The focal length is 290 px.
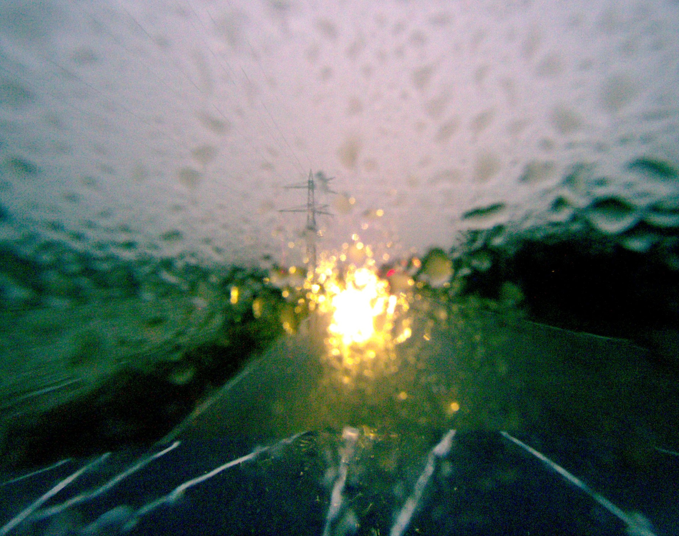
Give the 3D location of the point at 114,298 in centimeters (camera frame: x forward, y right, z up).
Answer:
(7497, -5487, -768)

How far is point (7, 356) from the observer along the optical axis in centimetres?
1904

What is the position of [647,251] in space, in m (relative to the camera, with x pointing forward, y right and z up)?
(10.67, 11.76, 0.65)

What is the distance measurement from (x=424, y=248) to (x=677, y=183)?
1480 inches

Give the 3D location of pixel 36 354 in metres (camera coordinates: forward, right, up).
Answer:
(19.44, -19.13, -5.52)

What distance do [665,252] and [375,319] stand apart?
11.1m

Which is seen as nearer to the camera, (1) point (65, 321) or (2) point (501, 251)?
(2) point (501, 251)

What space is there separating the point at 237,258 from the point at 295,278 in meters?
5.50

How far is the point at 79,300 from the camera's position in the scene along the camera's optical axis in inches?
2653

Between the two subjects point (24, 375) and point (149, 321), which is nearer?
point (24, 375)

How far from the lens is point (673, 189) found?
10.9 metres

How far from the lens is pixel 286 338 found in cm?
890

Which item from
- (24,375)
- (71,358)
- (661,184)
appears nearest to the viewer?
(661,184)

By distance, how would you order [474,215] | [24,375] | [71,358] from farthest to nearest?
[474,215] → [71,358] → [24,375]

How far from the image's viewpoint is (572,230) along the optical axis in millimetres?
16732

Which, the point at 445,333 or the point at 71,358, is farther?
the point at 71,358

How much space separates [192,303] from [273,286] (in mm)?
48881

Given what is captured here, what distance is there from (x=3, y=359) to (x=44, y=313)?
32150 millimetres

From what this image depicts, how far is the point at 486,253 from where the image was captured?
23538mm

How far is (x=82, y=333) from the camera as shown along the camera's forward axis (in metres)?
26.7

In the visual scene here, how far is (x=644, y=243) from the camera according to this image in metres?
10.4

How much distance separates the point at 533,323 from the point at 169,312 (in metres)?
44.9

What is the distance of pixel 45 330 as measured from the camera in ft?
94.8
